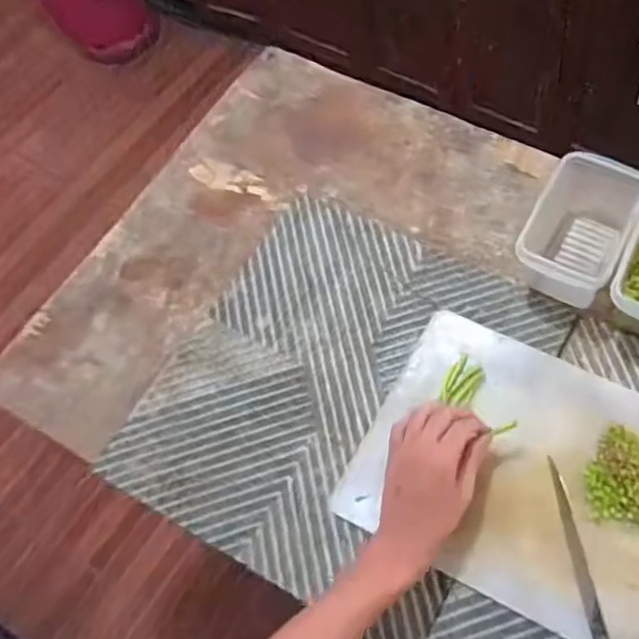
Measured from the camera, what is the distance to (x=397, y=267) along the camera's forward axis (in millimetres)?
743

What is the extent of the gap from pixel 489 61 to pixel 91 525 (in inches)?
61.57

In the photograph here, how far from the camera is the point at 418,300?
717 mm

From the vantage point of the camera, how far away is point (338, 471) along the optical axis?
0.658 m

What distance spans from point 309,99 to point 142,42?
1795 millimetres

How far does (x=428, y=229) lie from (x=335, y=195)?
13.6 cm

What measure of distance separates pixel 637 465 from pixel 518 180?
0.388 meters

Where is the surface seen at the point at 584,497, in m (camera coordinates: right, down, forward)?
(0.266, 0.180, 0.568)

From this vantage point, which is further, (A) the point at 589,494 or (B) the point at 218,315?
(B) the point at 218,315

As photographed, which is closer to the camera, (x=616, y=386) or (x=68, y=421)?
(x=616, y=386)

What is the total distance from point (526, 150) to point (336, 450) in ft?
1.500

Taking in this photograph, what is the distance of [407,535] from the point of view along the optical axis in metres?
0.528

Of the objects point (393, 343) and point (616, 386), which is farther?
point (393, 343)

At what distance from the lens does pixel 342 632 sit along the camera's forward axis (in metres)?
0.495

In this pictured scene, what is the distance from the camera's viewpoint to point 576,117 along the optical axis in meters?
1.428

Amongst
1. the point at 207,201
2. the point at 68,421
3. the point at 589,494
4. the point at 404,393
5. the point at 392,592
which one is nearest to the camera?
the point at 392,592

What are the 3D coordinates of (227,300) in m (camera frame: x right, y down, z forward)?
(-0.099, -0.024, 0.788)

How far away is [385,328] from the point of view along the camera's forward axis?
0.713 meters

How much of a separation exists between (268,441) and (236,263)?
0.239m

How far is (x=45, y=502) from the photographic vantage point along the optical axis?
1934 mm

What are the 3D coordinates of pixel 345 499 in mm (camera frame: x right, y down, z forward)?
(35, 184, 645)

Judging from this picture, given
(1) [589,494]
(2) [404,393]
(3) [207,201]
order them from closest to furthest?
(1) [589,494] → (2) [404,393] → (3) [207,201]

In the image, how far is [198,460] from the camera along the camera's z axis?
0.710 meters
